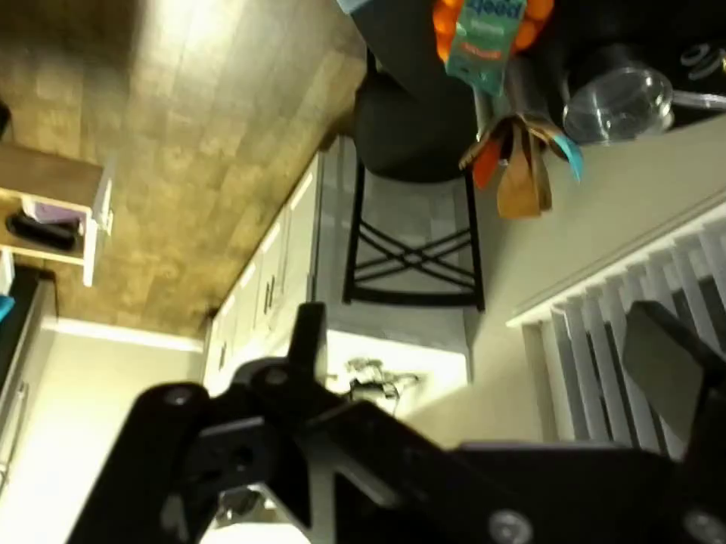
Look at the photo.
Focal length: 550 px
The pulled-out drawer at [14, 167] lies at roughly 1.7 m from the camera.
Depth-wise, the point at [15, 489] exceeds the point at [653, 290] by 2.0 m.
When the wood floor at [192, 113] and the black chair at [411, 128] are compared by distance to the camera, the closer is the black chair.
In the real scene, the point at [634, 288] and the pulled-out drawer at [14, 167] are separated by 1.8 m, point to point.
In this photo, of the point at [365, 125] and the point at [634, 288], the more distant one is the point at [365, 125].
